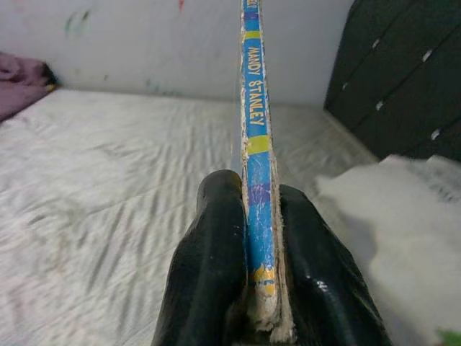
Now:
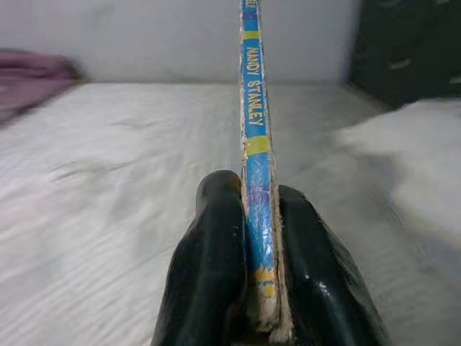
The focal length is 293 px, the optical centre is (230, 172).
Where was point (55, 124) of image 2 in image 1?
[28, 146]
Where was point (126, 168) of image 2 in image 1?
[106, 211]
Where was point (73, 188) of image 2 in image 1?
[49, 237]
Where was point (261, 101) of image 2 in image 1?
moved
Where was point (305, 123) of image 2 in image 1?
[286, 159]
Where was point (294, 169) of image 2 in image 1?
hidden
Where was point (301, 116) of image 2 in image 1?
[282, 149]
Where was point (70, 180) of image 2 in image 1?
[47, 225]
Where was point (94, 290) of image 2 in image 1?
out of view
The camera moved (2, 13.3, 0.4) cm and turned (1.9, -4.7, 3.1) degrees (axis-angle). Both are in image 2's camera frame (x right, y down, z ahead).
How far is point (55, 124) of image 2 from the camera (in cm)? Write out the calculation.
Same point in image 1: (28, 146)
Lens distortion: small
Corrected for the turn = (28, 146) rotated by (-1.9, 4.7, -3.1) degrees = (61, 167)
Parallax in y = 167 - 124 = 43 px
Pixels from centre = 167 - 172 = -5 px
Depth = (focal length × move down - pixels from centre × move ahead) / parallax = (293 × 13.3 - (-5) × 0.4) / 43 = (3896.9 - (-2)) / 43 = 3898.9 / 43 = 90.7 cm
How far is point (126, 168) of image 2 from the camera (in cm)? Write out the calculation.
Same point in image 1: (106, 211)
Lens distortion: small
Corrected for the turn = (106, 211) rotated by (-1.9, 4.7, -3.1) degrees = (135, 225)
Parallax in y = 225 - 168 = 57 px
Pixels from centre = 225 - 172 = 53 px
Depth = (focal length × move down - pixels from centre × move ahead) / parallax = (293 × 13.3 - 53 × 0.4) / 57 = (3896.9 - 21.2) / 57 = 3875.7 / 57 = 68.0 cm
